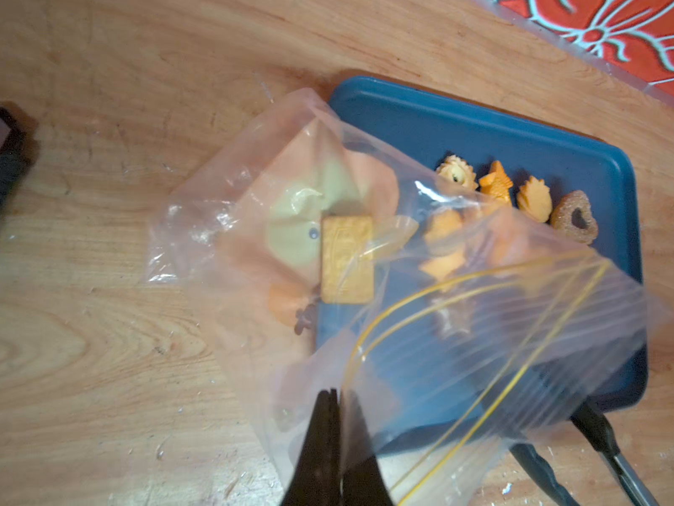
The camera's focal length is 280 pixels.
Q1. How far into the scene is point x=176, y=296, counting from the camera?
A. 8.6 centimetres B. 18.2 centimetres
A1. B. 18.2 centimetres

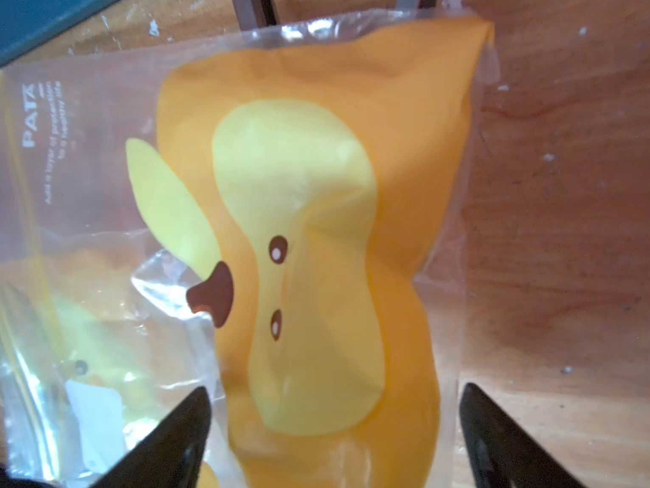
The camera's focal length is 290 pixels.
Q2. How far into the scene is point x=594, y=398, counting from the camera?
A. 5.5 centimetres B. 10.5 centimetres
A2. B. 10.5 centimetres

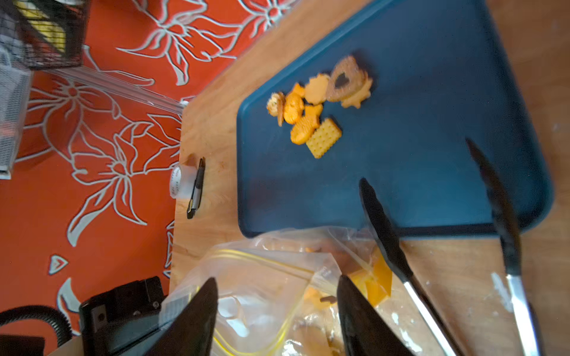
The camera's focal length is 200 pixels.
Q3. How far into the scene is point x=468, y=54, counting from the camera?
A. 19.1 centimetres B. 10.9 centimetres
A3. A. 19.1 centimetres

